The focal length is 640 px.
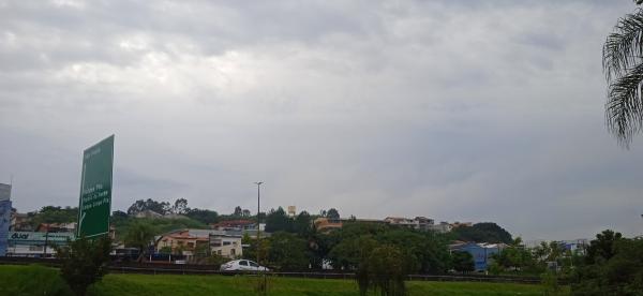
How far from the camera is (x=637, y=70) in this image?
9.01 m

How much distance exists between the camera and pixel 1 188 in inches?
2381

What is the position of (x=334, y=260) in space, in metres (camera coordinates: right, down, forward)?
(1.52, 12.75, 72.75)

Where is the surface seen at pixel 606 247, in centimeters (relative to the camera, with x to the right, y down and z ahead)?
(1644, 573, 3694)

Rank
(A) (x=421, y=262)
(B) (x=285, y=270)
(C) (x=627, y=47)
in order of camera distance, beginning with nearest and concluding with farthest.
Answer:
1. (C) (x=627, y=47)
2. (B) (x=285, y=270)
3. (A) (x=421, y=262)

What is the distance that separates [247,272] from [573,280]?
22.1 metres

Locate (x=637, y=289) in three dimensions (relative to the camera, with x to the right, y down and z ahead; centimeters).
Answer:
(756, 337, 1530)

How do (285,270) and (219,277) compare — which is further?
(285,270)

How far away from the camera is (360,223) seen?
78.8 metres

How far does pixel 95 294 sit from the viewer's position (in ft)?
99.6

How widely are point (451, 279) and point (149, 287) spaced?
23.4 metres

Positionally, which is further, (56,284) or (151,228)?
(151,228)

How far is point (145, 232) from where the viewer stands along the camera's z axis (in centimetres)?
6700

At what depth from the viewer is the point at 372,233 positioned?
72.2m

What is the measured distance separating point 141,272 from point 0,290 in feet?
34.0

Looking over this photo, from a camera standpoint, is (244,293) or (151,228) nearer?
(244,293)

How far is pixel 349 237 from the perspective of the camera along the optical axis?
71.7 m

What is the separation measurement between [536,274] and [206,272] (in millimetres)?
35257

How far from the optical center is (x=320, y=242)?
7594 centimetres

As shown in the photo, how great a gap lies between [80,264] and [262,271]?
45.8 ft

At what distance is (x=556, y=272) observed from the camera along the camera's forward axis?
3344cm

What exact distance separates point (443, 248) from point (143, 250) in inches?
1274

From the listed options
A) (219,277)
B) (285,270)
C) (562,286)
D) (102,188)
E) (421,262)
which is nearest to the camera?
(102,188)
